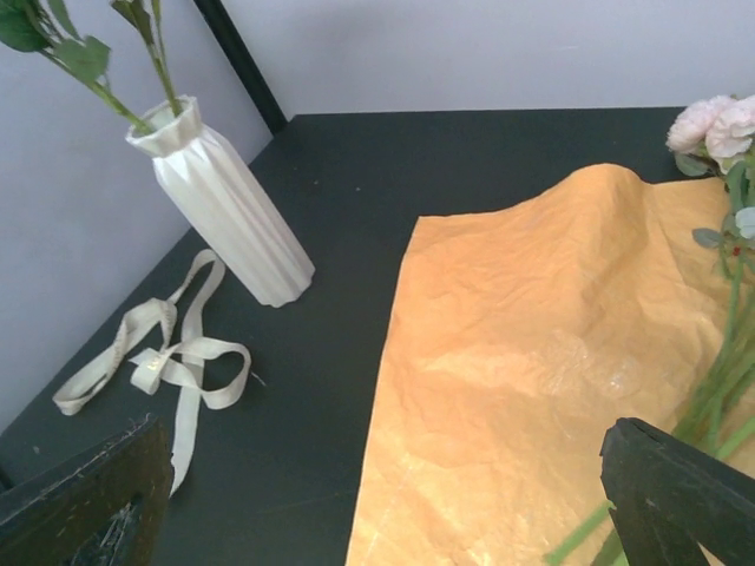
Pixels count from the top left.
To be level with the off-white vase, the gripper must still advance 13.8 in.
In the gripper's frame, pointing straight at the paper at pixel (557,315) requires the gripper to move down.
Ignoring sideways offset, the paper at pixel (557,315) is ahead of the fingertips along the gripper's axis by 10.5 in.
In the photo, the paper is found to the right of the gripper.
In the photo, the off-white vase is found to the left of the gripper.
